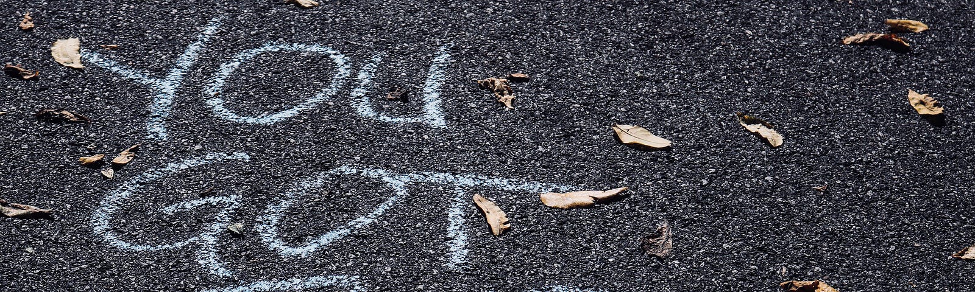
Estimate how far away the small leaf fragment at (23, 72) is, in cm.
272.3
